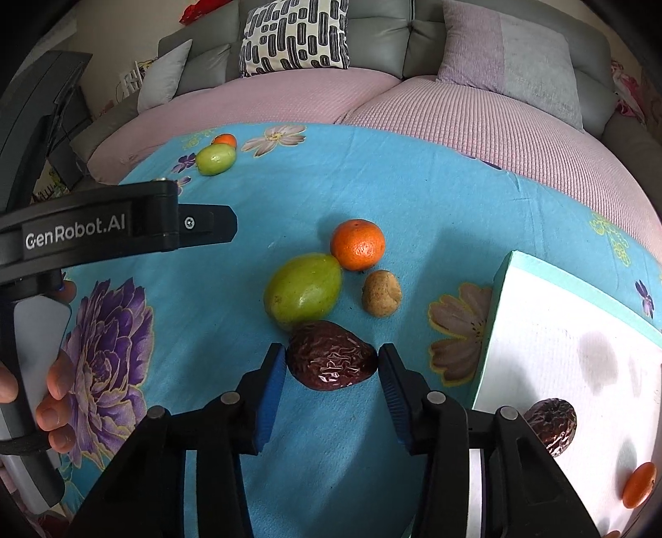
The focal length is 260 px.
Operator: Say the depth of the point at [257, 157]. Report lengths in centimetres.
Robot: 27.3 cm
Operator: Say which is nearer to the lens: the point at [424, 351] or the point at [277, 436].
Robot: The point at [277, 436]
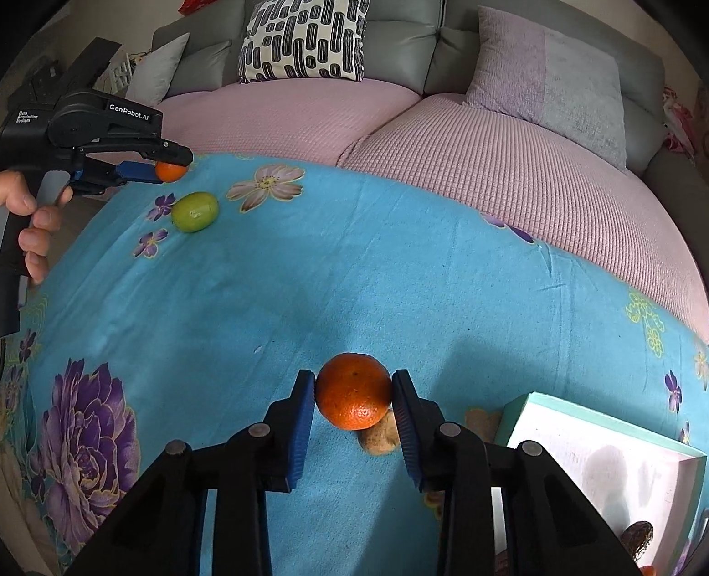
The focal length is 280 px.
Operator: Say the depth of the point at [579, 280]. Report lengths in centimetres.
Robot: 19.9 cm
Operator: Say which is nearer to the lens: the point at [188, 291] or the point at [481, 363].
Robot: The point at [481, 363]
